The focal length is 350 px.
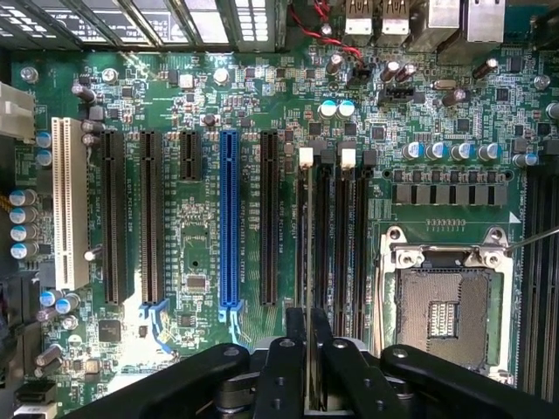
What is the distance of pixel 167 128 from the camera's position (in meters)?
0.181

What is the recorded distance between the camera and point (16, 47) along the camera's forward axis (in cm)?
17.6

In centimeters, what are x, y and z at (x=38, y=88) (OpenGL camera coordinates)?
(-12.6, 6.6, -17.9)

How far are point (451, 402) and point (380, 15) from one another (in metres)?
0.164

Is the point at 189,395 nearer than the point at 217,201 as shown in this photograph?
Yes

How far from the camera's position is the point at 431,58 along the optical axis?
0.180 metres

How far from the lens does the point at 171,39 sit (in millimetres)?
169

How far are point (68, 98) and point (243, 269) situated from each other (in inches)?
5.08

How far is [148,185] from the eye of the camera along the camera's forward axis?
0.175m

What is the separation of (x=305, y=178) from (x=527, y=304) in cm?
14.1

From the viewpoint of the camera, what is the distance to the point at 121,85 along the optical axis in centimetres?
18.0

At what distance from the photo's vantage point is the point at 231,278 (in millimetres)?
178

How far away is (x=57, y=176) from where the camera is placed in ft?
0.547

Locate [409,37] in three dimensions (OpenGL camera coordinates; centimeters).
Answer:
(6.6, 8.9, -17.2)

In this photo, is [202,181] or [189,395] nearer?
[189,395]

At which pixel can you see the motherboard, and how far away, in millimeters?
(210, 105), 181 millimeters

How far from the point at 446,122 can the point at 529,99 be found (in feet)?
0.153

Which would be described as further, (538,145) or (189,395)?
(538,145)
